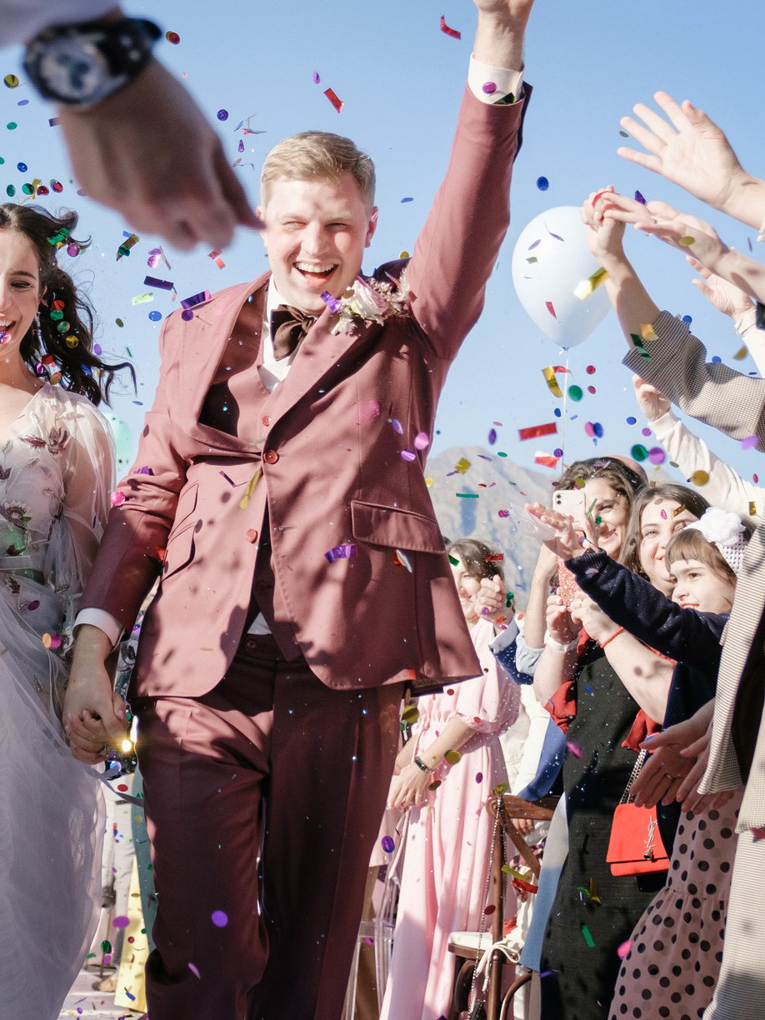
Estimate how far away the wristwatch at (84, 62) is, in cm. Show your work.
Endpoints: (23, 56), (161, 35)
True span ≈ 7.8 cm
Span in pixels = √((161 − 23)² + (56 − 35)²) = 140 px
Focal length ≈ 2310 px
Distance = focal length × true span ÷ span in pixels = 2310 × 7.8 ÷ 140 = 128.7 cm
